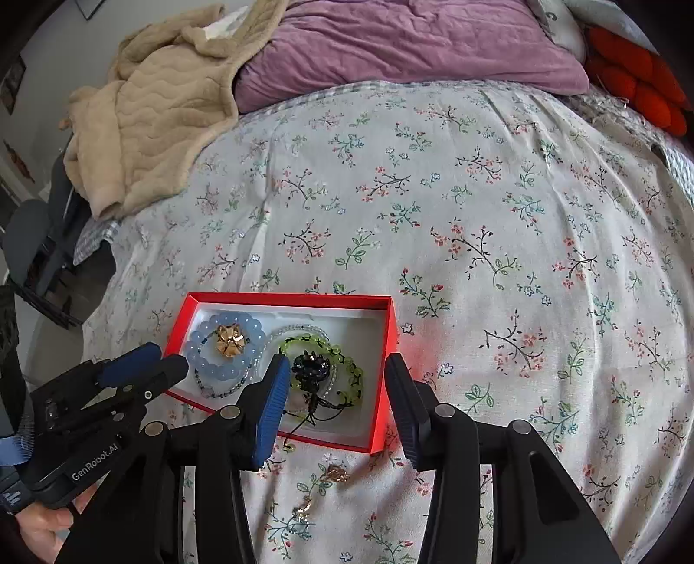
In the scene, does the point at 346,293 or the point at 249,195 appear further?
the point at 249,195

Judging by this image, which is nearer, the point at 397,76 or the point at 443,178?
the point at 443,178

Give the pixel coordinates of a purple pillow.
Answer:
(412,48)

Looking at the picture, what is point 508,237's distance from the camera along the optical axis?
0.220m

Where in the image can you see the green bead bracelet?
(354, 382)

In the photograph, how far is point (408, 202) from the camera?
0.892 ft

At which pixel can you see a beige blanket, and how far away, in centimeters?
(152, 130), 47.2 centimeters

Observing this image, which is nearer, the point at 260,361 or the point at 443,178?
the point at 260,361

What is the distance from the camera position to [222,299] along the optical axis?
0.737 ft

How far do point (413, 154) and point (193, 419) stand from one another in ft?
1.295

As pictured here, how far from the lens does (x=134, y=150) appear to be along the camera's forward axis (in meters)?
0.490

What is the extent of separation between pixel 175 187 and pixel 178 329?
35.3cm

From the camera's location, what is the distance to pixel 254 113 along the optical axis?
0.455 m

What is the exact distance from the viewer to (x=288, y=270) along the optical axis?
0.278 meters

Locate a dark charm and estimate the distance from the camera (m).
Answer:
(309, 369), 0.176 m

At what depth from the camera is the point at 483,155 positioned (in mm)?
262

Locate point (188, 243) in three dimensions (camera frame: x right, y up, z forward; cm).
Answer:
(-23.3, 7.7, 35.9)

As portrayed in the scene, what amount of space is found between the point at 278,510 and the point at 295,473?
42 millimetres

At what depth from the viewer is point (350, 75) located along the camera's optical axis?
1.258ft

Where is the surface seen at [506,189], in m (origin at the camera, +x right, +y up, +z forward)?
(0.187, 0.116, 0.240)

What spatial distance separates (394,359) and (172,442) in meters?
0.089
